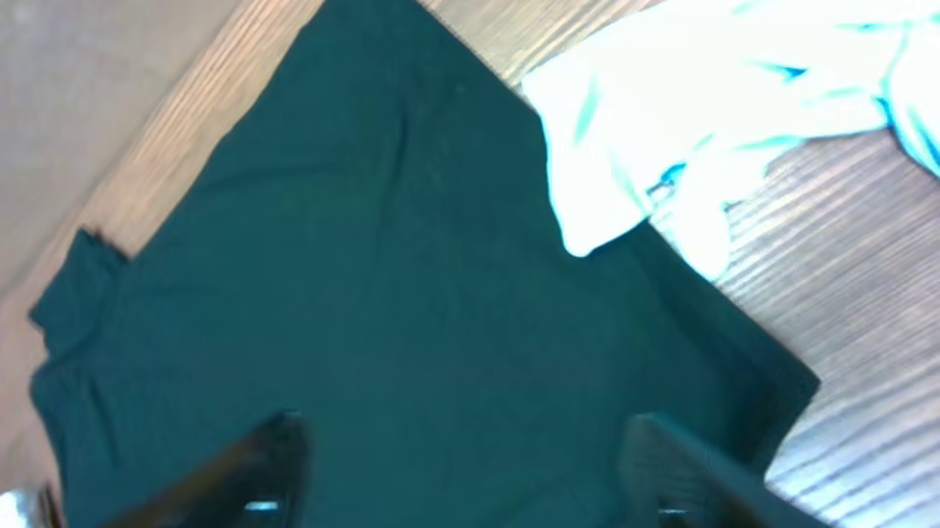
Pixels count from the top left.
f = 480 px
Q: As viewed from the wrist camera, by how much is the light blue garment @ x=691, y=103 above or below the gripper's line? Round it.
A: Up: 4 centimeters.
Q: So how far away from us is the shirt @ x=369, y=279 in this picture? Round it.
A: Roughly 38 centimeters.
Q: What's the sideways correction so the jaws line up with the light blue garment @ x=691, y=103? Round it.
A: Right: 13 centimeters.
Q: By how much, and which way, is the shirt @ x=369, y=279 off to the side of the gripper? Round it.
A: Left: 8 centimeters.
Q: How far back from the lens is the light blue garment @ x=691, y=103? Round it.
A: Roughly 27 centimeters.
